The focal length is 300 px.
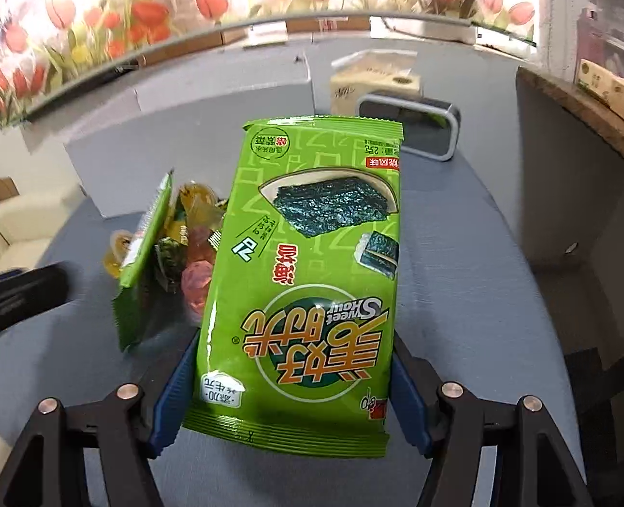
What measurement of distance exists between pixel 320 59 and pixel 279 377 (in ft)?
1.97

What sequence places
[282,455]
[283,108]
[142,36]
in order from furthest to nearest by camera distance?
[142,36] > [283,108] > [282,455]

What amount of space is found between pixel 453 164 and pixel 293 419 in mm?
359

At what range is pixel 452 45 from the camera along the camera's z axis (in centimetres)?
46.0

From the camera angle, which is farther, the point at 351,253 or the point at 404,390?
the point at 351,253

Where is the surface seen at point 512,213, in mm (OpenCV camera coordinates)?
(611, -120, 750)

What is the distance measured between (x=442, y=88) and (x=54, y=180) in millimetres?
1158

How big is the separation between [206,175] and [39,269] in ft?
0.73

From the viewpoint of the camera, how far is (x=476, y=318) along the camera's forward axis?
19.6 cm

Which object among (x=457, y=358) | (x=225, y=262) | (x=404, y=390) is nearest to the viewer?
(x=404, y=390)

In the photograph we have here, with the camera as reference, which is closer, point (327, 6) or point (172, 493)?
point (172, 493)

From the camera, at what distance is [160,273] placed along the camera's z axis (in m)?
0.22

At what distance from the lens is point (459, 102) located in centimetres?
54.5

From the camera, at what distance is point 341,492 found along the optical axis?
126 millimetres

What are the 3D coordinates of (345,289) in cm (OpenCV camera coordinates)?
(1.2, 1.2, 10.2)

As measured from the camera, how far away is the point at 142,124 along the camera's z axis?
0.784 feet

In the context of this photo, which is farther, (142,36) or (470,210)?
(142,36)

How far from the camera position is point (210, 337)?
9.6 centimetres

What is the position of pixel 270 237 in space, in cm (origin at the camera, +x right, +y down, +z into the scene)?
(-1.5, -0.6, 10.9)

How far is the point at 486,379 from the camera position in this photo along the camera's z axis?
16.3cm

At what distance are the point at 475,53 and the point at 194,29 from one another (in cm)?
58.6

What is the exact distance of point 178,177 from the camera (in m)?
0.29

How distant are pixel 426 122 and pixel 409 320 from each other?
0.25m
